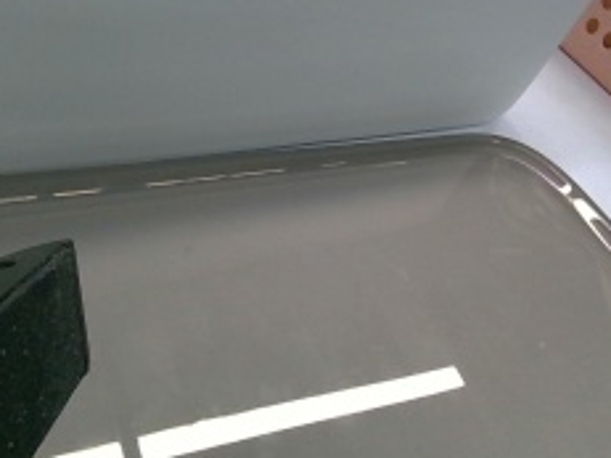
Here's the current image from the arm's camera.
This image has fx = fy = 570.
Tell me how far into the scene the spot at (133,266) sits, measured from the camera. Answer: About 15.7 cm.
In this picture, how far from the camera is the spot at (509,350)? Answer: About 17.6 cm.
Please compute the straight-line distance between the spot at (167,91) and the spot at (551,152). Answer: About 18.8 cm.
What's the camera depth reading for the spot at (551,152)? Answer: About 27.0 cm.
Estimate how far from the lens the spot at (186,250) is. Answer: About 16.6 cm.
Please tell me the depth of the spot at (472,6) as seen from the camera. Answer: About 19.2 cm.
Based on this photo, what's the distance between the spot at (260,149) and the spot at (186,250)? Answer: About 5.2 cm.
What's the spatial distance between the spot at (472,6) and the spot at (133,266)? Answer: About 13.7 cm.
